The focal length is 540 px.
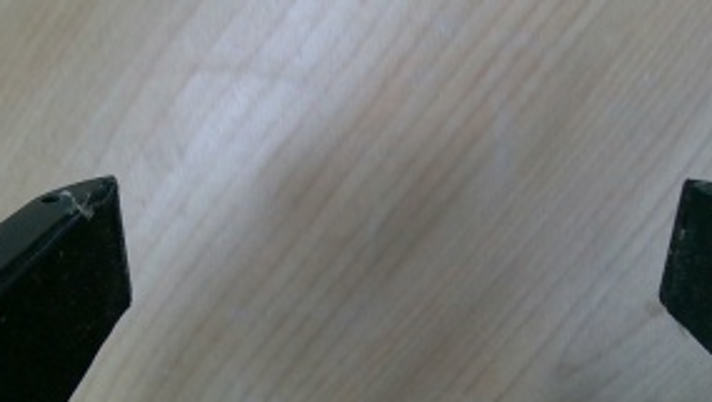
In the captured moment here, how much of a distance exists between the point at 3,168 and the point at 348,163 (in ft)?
0.30

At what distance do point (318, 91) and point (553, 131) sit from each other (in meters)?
0.06

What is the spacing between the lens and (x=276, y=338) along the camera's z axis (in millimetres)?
144

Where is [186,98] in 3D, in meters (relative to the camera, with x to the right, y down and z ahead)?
(-0.042, -0.026, 0.133)

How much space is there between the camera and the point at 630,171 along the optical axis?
128 mm

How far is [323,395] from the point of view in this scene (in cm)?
14.7

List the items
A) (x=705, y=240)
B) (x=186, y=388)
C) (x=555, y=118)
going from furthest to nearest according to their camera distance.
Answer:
(x=186, y=388) > (x=555, y=118) > (x=705, y=240)

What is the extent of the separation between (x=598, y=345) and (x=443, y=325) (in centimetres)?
3.8

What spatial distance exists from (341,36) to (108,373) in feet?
0.36

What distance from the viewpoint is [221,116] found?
13.3 cm

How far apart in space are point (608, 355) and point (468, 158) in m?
0.06

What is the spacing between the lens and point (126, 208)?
0.460 feet

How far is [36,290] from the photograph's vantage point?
65mm

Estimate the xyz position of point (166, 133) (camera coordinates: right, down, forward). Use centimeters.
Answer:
(-4.8, -1.7, 13.5)

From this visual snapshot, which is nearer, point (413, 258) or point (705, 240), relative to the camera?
point (705, 240)

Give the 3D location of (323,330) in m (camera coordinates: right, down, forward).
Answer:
(-0.009, 0.034, 0.143)

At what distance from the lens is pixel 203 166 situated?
0.447 feet

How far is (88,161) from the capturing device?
13.8 centimetres

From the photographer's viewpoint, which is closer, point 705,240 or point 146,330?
point 705,240

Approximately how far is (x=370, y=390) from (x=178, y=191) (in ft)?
0.24

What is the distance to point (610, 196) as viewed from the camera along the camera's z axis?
0.424 ft

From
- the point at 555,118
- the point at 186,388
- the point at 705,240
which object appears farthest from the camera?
the point at 186,388
